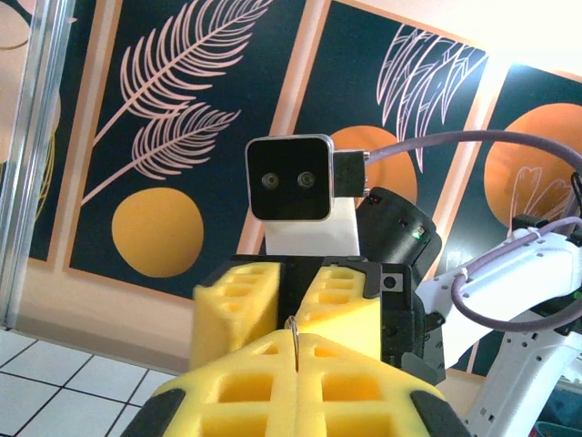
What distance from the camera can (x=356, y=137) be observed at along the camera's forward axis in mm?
675

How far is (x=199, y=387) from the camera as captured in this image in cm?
6.5

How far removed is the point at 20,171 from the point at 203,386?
0.751 m

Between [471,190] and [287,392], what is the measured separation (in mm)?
735

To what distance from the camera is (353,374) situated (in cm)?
7.1

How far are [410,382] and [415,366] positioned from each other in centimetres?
20.9

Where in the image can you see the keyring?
(294, 330)

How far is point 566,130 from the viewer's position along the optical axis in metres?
0.686

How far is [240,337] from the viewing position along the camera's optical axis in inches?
4.06

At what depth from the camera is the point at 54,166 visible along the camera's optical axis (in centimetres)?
66.7

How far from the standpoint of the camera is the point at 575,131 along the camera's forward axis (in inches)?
27.02

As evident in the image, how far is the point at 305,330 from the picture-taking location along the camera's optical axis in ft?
0.324

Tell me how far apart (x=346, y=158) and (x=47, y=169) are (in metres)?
0.691

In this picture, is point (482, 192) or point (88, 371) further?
point (482, 192)

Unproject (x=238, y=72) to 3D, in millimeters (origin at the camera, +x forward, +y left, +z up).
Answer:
(649, 92, 268)

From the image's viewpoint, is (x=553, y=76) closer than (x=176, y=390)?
No

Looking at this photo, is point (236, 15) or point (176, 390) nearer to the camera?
point (176, 390)

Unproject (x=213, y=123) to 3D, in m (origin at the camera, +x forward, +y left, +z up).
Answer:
(0.664, 0.140, 0.179)
